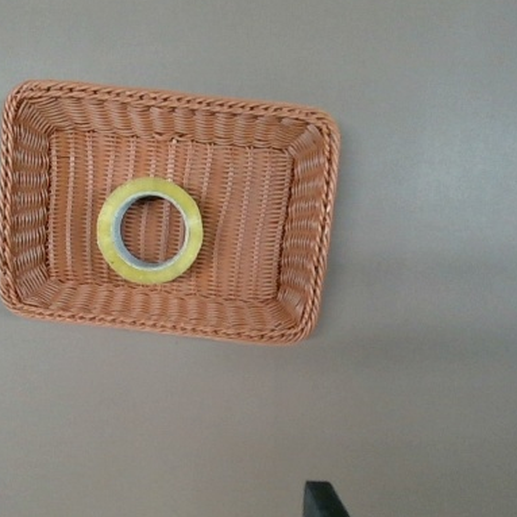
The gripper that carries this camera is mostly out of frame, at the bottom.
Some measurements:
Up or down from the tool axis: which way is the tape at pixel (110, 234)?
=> Up.
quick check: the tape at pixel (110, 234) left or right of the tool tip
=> Left.
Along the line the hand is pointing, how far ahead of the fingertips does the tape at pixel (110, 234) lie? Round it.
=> 41 cm.
